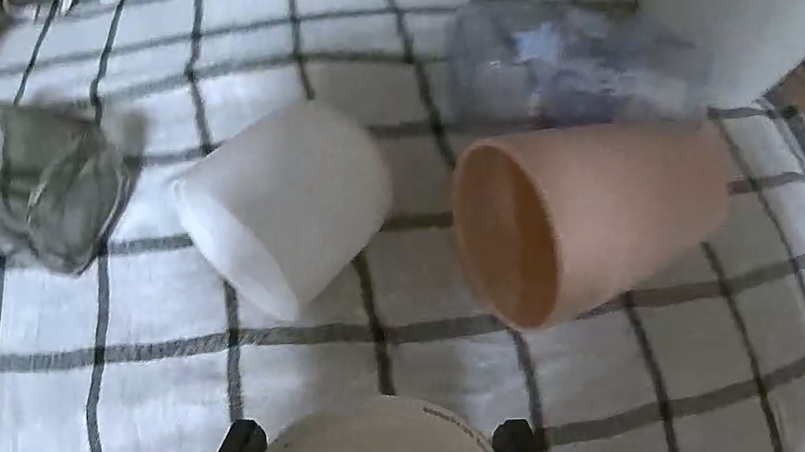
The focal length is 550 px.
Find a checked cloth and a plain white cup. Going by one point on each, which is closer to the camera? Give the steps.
Checked cloth: at (756, 398), depth ≈ 20.6 cm
Plain white cup: at (289, 199), depth ≈ 17.3 cm
Compare the depths: 17.3 < 20.6
Closer to the camera: plain white cup
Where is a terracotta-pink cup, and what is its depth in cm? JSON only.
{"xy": [564, 218], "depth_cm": 16.1}
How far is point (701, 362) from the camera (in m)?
0.214
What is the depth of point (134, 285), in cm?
22.3
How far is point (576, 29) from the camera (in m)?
0.204
